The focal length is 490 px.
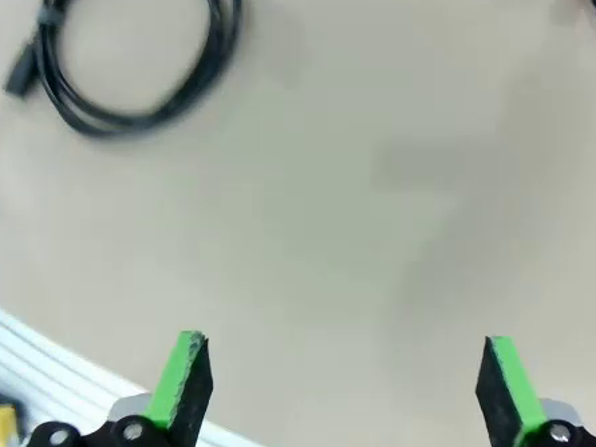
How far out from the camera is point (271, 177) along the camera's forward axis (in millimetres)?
323

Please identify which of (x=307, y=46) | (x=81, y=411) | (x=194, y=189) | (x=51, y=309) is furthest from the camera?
(x=81, y=411)

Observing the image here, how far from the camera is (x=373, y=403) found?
33.8 cm

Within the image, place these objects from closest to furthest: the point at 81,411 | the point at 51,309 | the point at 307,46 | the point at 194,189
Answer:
1. the point at 307,46
2. the point at 194,189
3. the point at 51,309
4. the point at 81,411

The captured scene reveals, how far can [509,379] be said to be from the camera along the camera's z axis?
10.7 cm

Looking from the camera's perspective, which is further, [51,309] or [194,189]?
[51,309]

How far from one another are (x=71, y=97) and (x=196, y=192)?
122 mm

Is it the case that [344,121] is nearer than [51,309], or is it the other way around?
[344,121]

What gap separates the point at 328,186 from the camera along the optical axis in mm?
320

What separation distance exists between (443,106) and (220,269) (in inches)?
7.43

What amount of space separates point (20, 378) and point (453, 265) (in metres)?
0.554

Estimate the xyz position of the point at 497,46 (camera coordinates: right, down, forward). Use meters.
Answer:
(0.134, -0.119, 0.293)

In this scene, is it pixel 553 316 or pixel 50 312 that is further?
pixel 50 312

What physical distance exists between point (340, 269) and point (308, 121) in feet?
0.334

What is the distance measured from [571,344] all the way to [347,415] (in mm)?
176

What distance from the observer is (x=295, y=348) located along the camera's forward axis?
1.111 ft

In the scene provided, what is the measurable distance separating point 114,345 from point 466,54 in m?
0.337

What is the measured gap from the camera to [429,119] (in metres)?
0.306

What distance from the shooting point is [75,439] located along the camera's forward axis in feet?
0.300

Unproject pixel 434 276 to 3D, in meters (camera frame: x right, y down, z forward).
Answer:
(0.092, 0.036, 0.320)

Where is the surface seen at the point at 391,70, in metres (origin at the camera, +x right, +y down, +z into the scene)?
(0.061, -0.101, 0.304)

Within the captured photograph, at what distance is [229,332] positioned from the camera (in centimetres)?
34.3

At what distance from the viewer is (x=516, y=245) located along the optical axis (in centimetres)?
31.0
